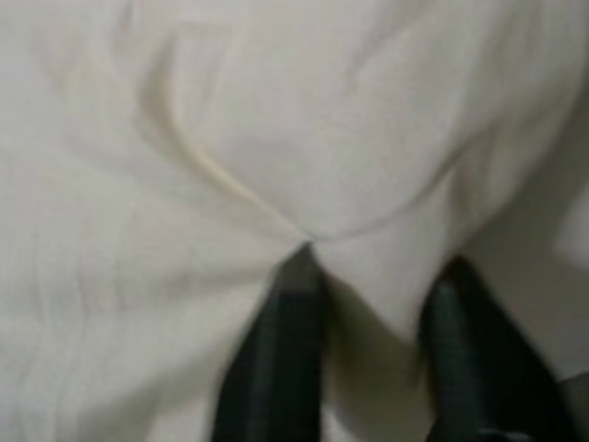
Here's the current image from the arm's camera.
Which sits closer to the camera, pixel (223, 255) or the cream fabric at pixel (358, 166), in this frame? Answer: the cream fabric at pixel (358, 166)
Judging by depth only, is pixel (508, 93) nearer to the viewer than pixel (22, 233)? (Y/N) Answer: Y
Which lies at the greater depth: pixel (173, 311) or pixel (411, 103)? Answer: pixel (173, 311)
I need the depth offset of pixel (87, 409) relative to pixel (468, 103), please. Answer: around 4.5 centimeters
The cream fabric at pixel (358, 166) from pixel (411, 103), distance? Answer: around 1.2 centimeters
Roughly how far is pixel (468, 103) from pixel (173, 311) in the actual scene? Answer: around 7.1 centimeters
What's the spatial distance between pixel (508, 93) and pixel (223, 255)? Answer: around 6.0 centimeters
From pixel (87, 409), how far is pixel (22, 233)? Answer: around 4.1 centimeters
